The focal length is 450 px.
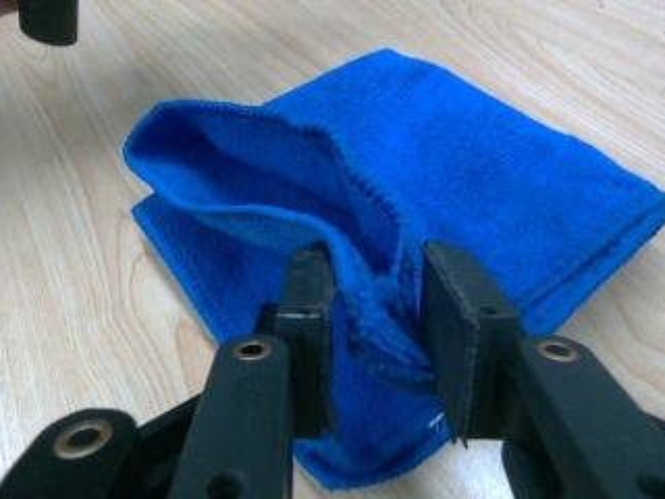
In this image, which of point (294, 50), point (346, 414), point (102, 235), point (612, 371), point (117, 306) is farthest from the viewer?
point (294, 50)

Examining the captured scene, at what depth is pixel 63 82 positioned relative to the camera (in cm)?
29.1

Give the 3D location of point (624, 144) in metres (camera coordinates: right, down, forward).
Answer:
(0.127, -0.046, 0.193)

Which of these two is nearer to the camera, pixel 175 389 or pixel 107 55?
pixel 175 389

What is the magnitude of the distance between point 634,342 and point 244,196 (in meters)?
0.14

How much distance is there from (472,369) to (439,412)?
0.04 m

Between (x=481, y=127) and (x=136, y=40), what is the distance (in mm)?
253

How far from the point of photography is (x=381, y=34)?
10.66 inches

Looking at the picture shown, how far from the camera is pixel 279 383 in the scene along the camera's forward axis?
6.1 cm

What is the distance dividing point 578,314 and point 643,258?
0.04 m

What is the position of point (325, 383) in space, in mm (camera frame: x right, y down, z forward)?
(-1, 22, 75)

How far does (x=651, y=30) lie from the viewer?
23.7cm

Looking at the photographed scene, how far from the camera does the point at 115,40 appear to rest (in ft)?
1.03

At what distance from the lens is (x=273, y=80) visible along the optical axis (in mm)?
259

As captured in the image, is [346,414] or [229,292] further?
[229,292]

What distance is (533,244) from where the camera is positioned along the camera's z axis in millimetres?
141

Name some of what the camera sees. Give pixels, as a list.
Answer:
- cloth (385, 302)

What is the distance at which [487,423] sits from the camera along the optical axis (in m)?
0.08
